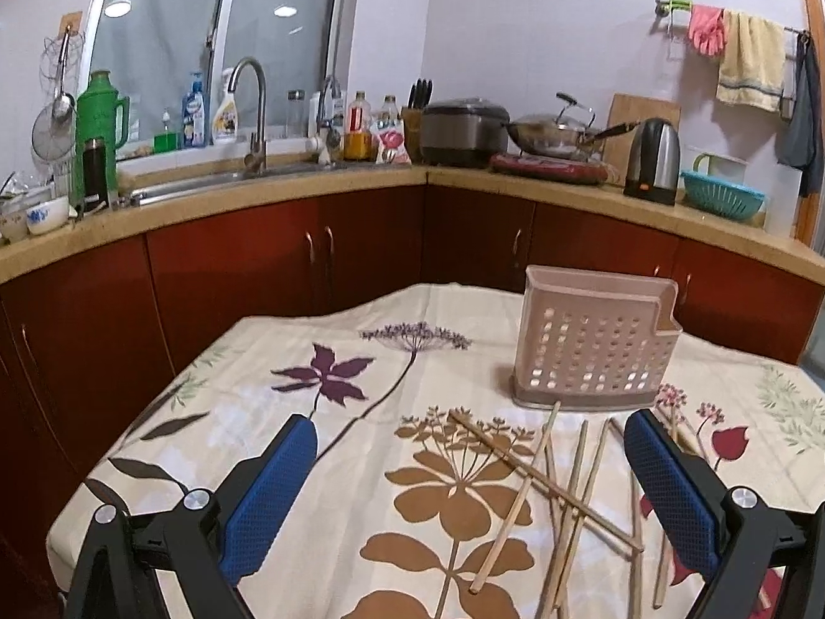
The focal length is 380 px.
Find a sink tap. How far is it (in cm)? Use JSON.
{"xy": [256, 158], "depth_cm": 98.4}
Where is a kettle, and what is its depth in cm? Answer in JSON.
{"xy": [654, 161], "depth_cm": 82.7}
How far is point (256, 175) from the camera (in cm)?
84.3
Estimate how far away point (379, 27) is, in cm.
129.4
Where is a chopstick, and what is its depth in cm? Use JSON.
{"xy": [457, 416], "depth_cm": 39.1}
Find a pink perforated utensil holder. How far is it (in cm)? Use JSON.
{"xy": [598, 335], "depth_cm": 37.6}
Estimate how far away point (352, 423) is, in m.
0.367
